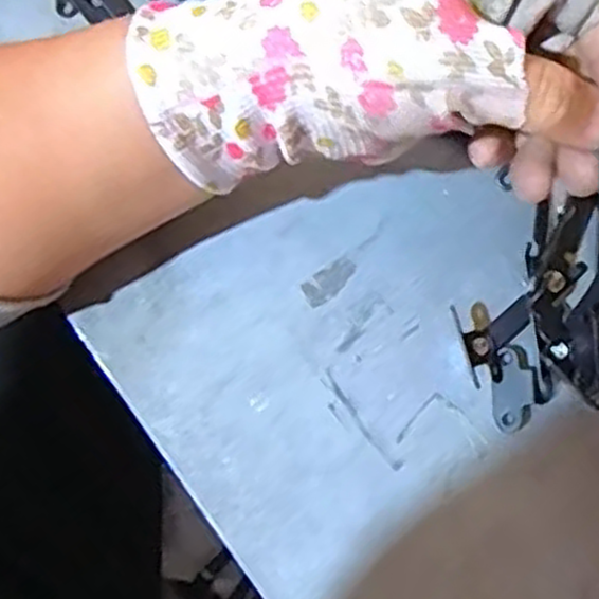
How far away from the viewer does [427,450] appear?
29.6 cm

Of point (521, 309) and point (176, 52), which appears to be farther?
point (521, 309)

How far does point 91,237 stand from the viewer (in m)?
0.28

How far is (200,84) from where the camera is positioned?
24.1cm

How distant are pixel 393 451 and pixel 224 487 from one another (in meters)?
0.06

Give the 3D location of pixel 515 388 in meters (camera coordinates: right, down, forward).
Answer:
(0.076, 0.031, 0.293)

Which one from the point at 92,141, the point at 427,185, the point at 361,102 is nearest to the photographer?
the point at 361,102

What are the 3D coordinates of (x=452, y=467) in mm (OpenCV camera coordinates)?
(53, 57, 294)

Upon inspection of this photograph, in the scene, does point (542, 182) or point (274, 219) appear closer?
point (542, 182)

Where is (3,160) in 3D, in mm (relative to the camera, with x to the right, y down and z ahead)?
(-87, -42, 260)

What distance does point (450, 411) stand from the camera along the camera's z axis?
0.979 ft

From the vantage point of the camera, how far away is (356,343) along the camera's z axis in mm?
307

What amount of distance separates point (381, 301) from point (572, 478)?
90 millimetres

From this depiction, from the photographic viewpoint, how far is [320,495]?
29.6 centimetres

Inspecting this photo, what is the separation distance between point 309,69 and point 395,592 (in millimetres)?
170

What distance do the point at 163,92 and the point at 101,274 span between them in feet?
0.30

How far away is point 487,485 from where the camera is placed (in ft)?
0.95

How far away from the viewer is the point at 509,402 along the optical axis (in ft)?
0.96

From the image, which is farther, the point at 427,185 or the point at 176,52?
the point at 427,185

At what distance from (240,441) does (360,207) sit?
3.70 inches

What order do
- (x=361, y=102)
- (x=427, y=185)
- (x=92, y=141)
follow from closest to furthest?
(x=361, y=102), (x=92, y=141), (x=427, y=185)

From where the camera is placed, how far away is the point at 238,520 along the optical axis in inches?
11.76

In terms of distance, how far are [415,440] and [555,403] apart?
0.05 metres
